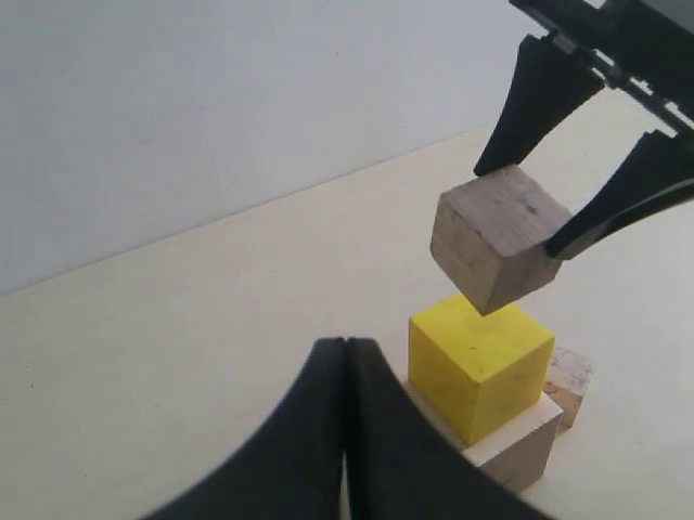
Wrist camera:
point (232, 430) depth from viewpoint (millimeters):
432
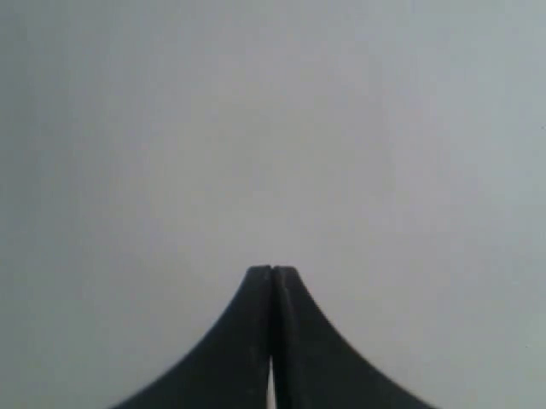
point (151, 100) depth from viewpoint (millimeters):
378
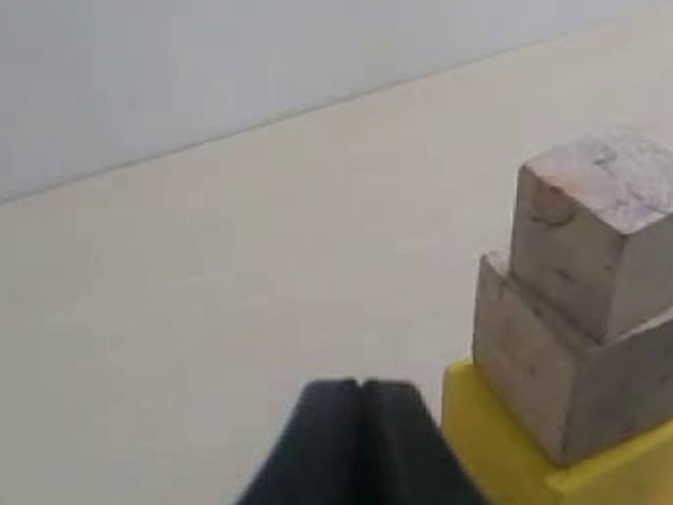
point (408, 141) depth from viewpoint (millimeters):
704
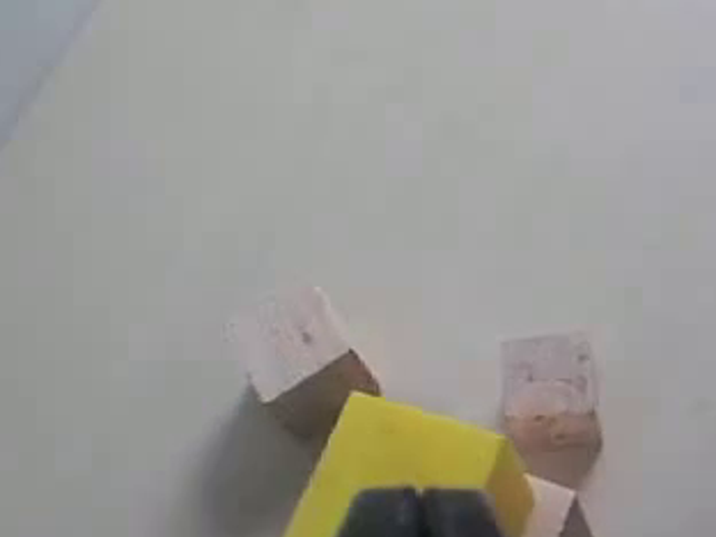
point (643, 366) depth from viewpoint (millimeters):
521
